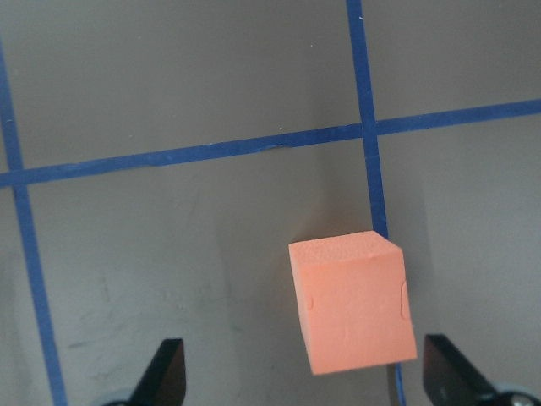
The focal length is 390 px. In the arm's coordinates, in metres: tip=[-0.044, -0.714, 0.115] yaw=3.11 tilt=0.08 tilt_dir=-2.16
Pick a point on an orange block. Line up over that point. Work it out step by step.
Orange block: at (348, 277)
Going straight down, the gripper lands at: (284, 283)
Gap right in the image ≈ 0.030 m
Gap up in the image ≈ 0.017 m
Image right, in the arm's axes = (cos(yaw), sin(yaw)) = (cos(3.11), sin(3.11)) = (-1.000, 0.032)
Image up, in the arm's axes = (-sin(yaw), cos(yaw)) = (-0.032, -1.000)
Move = gap right × image right + gap up × image up = 0.030 × (-1.000, 0.032) + 0.017 × (-0.032, -1.000) = (-0.031, -0.016) m
New position = tip + move = (-0.044, -0.714) + (-0.031, -0.016) = (-0.075, -0.730) m
Distance to move = √((-0.031)² + (-0.016)²) = 0.035 m
Lined up already (within 0.02 m)? 0.035 ≥ 0.02, so no
